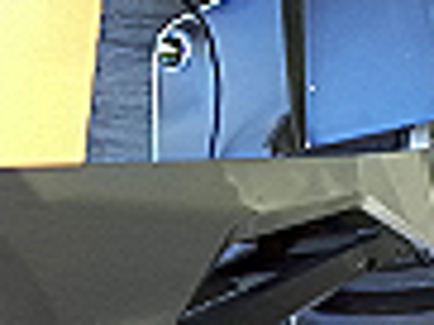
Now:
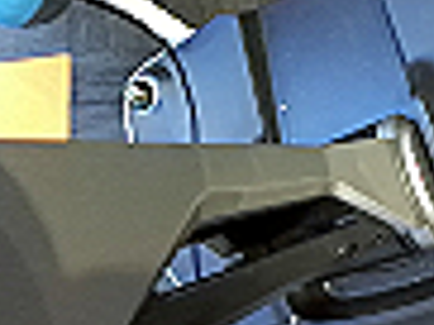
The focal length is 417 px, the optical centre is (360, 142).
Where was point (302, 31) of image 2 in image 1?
[345, 11]
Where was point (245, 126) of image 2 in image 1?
[272, 101]
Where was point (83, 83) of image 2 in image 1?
[113, 22]
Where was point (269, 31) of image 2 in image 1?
[310, 5]
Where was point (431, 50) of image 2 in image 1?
out of view
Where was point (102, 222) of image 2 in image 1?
[139, 259]
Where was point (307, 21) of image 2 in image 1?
[351, 1]
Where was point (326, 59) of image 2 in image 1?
[365, 46]
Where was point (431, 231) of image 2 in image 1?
out of view
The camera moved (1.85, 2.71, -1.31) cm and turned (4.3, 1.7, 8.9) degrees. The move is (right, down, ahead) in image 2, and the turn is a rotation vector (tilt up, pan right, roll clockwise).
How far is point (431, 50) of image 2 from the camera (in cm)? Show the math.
Same point in image 1: out of view, so can't triangulate
Depth: about 43.1 cm
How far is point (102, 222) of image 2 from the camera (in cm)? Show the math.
Same point in image 1: (139, 259)
Lens distortion: small
Corrected for the turn = (139, 259) rotated by (-4.3, -1.7, -8.9) degrees = (141, 331)
Parallax in y = 331 - 222 = 109 px
Pixels from centre = 331 - 142 = 189 px
Depth = (focal length * move down - pixels from centre * move ahead) / parallax = (417 * 2.71 - 189 * (-1.31)) / 109 = (1130.07 - (-247.59)) / 109 = 1377.66 / 109 = 12.6 cm
